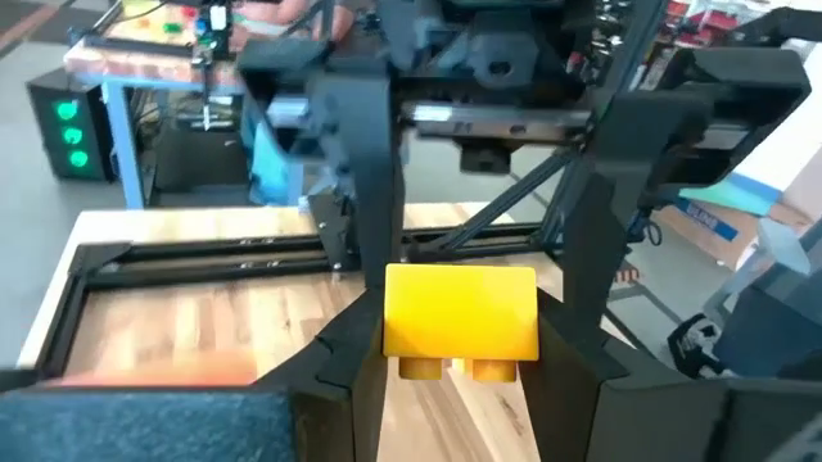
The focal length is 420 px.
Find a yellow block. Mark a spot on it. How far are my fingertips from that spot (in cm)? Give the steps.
Where the fingertips would meet: at (452, 307), depth ≈ 11.0 cm
Yellow block: at (460, 308), depth ≈ 9.3 cm
Forward = object depth - fingertip depth = 9.3 - 11.0 = -1.7 cm
Right of the fingertips ≈ 0.0 cm
Down from the fingertips ≈ -0.3 cm
Straight-line distance = sqrt(forward^2 + right^2 + down^2) = sqrt((-1.7)^2 + 0.0^2 + (-0.3)^2) = 1.7 cm
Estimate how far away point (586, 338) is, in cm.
7.4
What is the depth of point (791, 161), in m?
2.873
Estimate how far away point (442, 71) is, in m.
0.154
